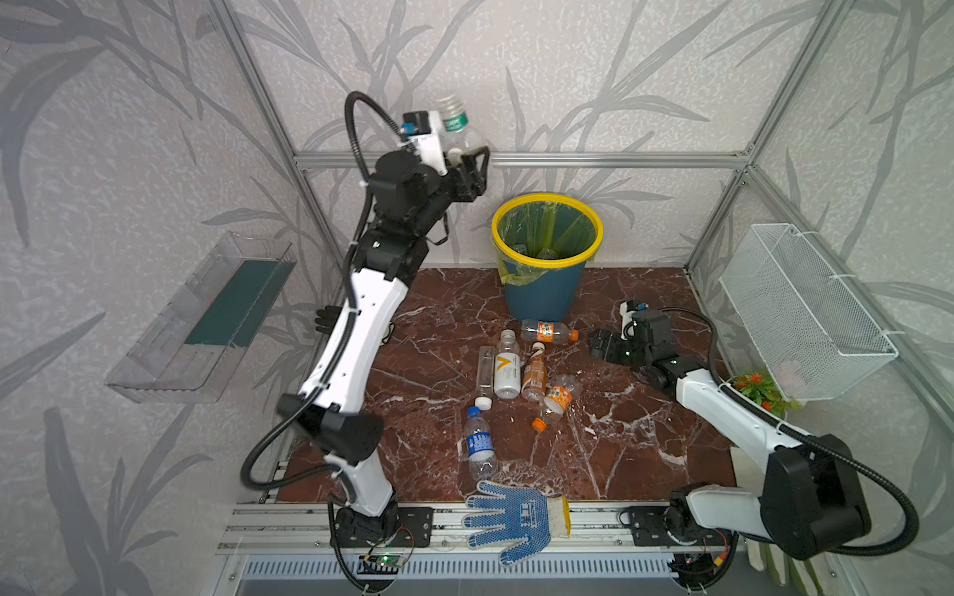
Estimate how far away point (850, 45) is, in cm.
71.9
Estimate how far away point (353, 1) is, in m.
0.73
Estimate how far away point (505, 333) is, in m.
1.03
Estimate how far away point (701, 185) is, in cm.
106.1
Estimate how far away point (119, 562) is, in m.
0.55
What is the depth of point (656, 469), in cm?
82.8
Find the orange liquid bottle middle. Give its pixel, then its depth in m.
(534, 373), 0.920 m
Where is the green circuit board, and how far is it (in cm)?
(371, 564), 73.2 cm
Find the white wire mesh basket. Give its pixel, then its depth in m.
(806, 313), 0.657 m
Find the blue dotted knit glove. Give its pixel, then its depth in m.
(530, 517), 0.759 m
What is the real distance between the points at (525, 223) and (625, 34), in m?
0.48
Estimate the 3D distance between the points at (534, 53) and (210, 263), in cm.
80.3
